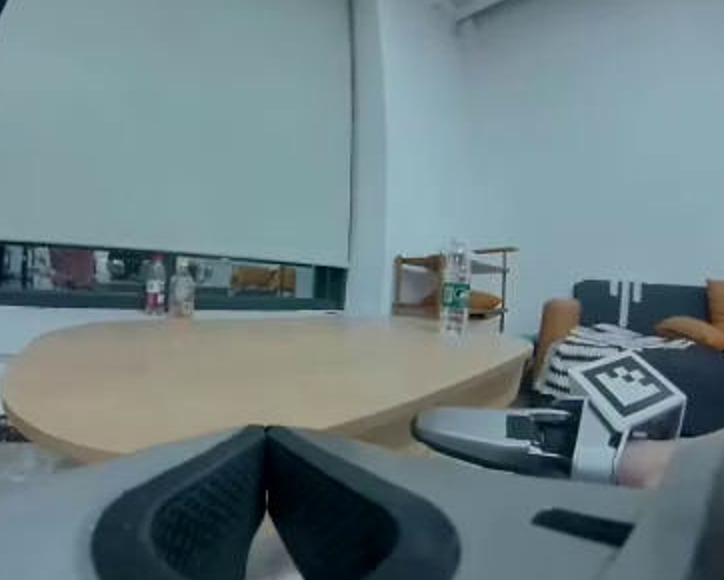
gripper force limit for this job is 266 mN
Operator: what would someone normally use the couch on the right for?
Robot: sitting or lounging on
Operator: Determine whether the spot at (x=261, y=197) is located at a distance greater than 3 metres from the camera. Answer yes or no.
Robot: No
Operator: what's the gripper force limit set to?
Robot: 266 mN
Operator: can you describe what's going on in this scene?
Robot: it's an indoor room with a light wood table in the middle and a few plastic bottles around it. a big blind covers most of the window, and there's a dark couch with a patterned throw off to the right. gripper jaws poke in at the bottom, and another gripper with a black and white marker is on the right.
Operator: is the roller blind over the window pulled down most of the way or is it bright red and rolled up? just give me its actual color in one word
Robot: white
